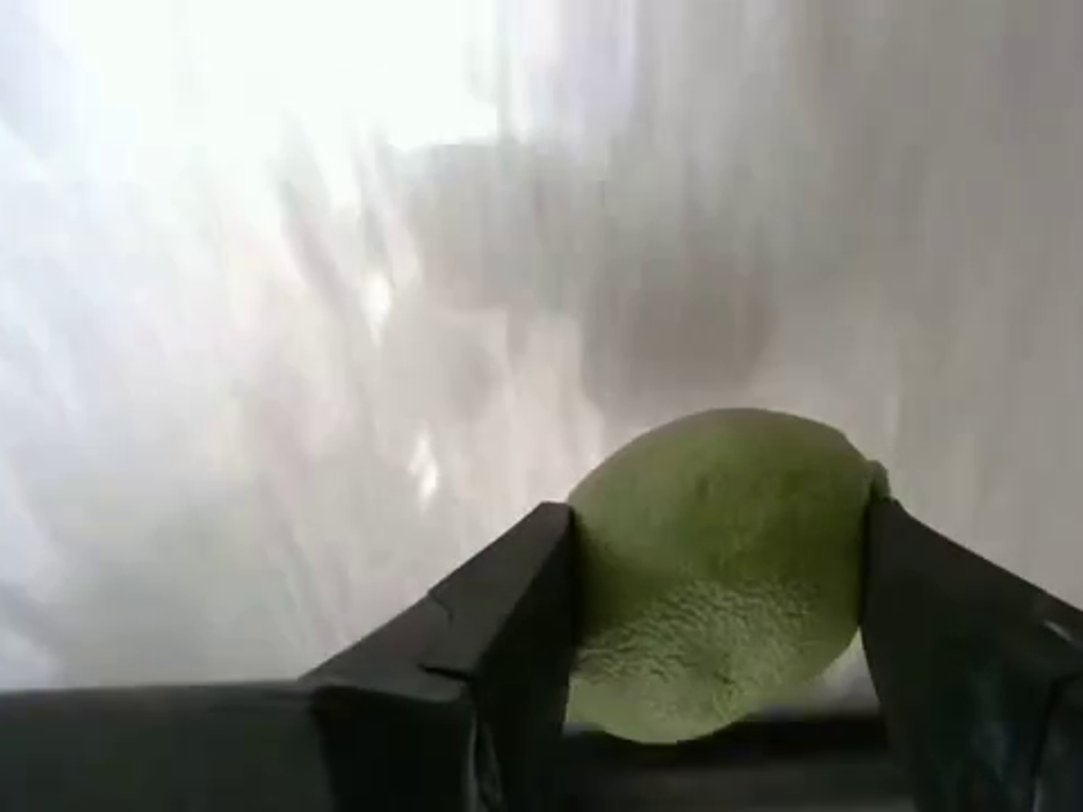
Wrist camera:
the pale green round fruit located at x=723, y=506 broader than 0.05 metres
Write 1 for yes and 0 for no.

0

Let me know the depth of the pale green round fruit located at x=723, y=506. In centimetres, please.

9.0 centimetres

